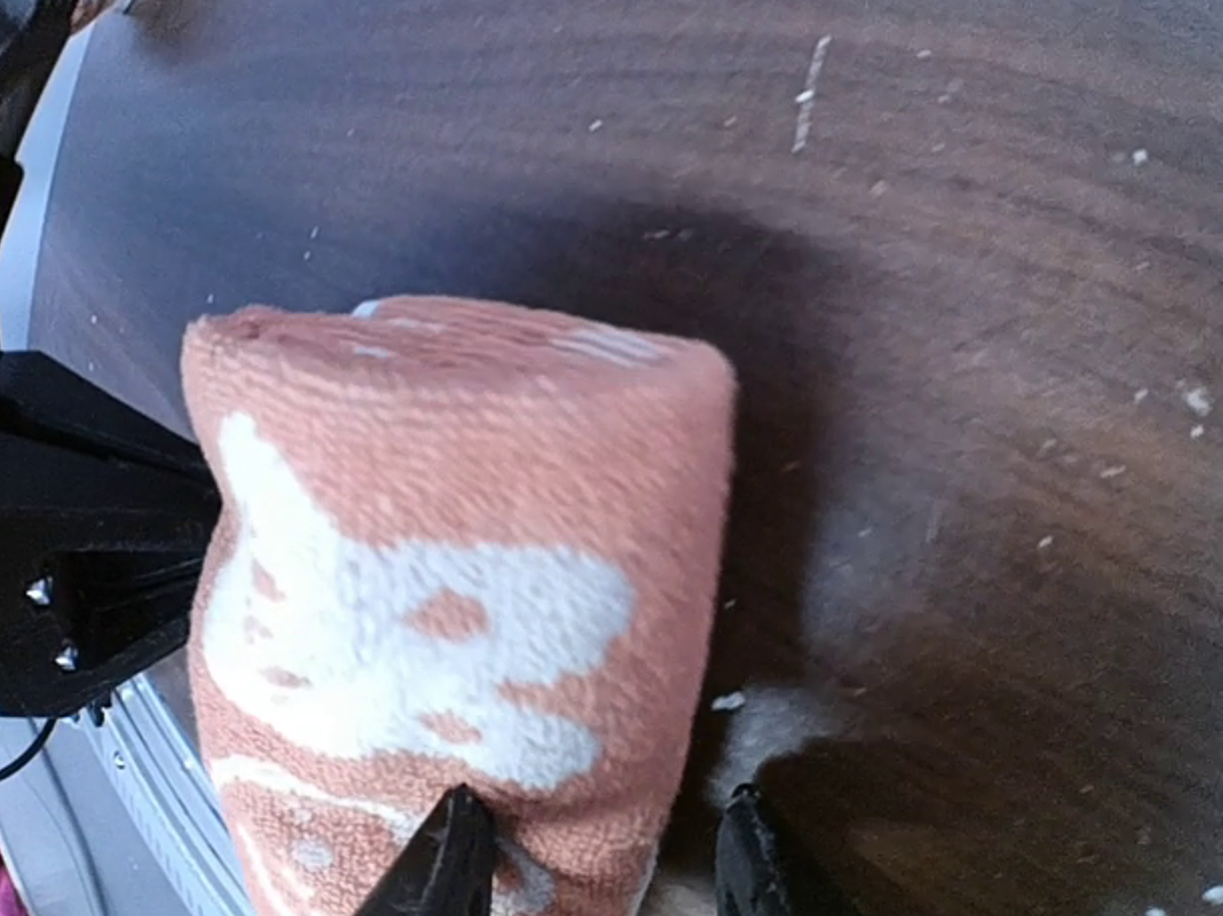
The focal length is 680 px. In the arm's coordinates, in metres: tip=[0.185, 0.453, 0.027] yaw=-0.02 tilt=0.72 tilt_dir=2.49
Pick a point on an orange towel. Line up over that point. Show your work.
Orange towel: at (462, 567)
Spot straight below the gripper: (601, 818)
Offset right in the picture ≈ -0.003 m
Offset up in the picture ≈ 0.042 m
Picture right, in the arm's axes = (cos(yaw), sin(yaw)) = (cos(-0.02), sin(-0.02)) = (1.000, -0.020)
Picture up, in the arm's axes = (-sin(yaw), cos(yaw)) = (0.020, 1.000)
Move = offset right · picture right + offset up · picture up = -0.003 · (1.000, -0.020) + 0.042 · (0.020, 1.000) = (-0.002, 0.042) m
New position = tip + move = (0.185, 0.453) + (-0.002, 0.042) = (0.183, 0.495) m
Distance to move = √((-0.002)² + 0.042²) = 0.042 m
Already lined up (within 0.02 m)? 0.042 ≥ 0.02, so no
